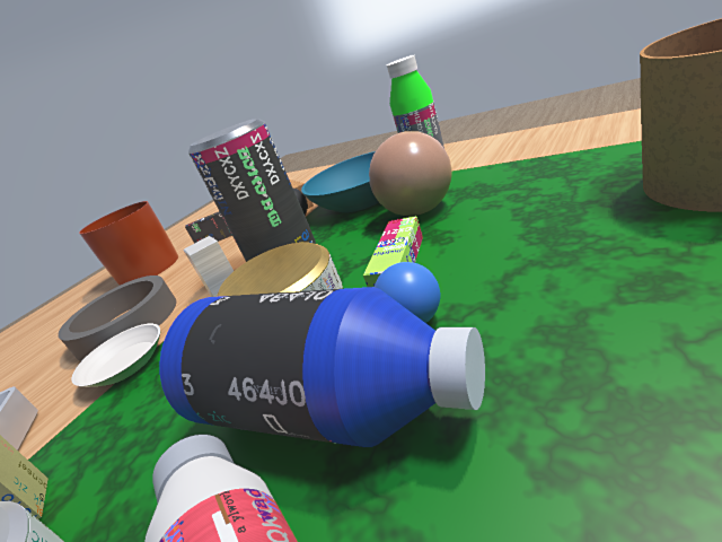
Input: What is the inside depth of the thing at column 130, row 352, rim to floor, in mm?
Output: 10 millimeters
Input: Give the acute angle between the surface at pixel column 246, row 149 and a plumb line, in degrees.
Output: 0 degrees
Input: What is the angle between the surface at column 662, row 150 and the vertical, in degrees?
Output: 1 degree
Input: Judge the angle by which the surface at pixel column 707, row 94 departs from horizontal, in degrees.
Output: 90 degrees
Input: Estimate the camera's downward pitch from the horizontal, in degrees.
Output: 27 degrees
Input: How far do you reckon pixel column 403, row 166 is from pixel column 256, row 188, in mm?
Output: 118 millimeters
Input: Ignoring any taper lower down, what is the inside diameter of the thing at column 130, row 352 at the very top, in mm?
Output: 63 millimeters
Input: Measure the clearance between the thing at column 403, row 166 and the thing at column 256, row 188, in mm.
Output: 65 millimeters
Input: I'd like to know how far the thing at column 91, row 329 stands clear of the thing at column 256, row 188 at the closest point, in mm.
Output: 78 millimeters
